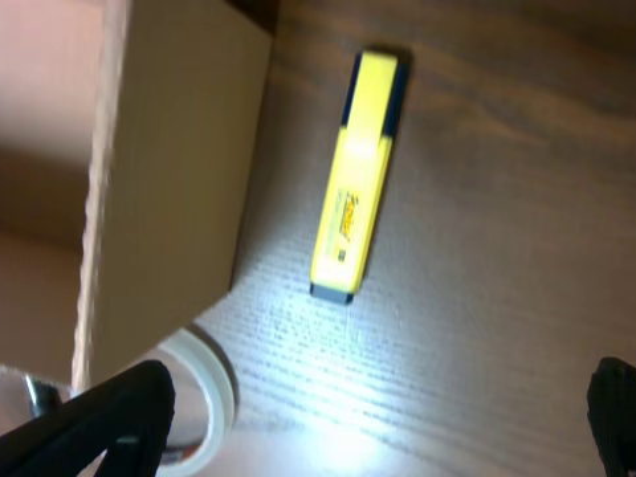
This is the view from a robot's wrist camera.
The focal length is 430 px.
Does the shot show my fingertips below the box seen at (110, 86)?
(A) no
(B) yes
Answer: (B)
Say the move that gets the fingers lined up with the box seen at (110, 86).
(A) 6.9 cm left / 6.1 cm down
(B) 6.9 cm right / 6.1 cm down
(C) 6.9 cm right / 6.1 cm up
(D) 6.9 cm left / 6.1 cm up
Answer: (D)
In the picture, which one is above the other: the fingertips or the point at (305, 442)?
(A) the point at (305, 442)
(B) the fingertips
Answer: (B)
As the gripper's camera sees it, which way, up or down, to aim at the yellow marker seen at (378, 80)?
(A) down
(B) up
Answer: (B)
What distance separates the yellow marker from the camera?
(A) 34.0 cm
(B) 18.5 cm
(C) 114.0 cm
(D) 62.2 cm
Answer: (B)
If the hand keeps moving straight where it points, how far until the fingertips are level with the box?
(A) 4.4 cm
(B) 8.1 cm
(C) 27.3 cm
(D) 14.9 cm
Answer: (A)
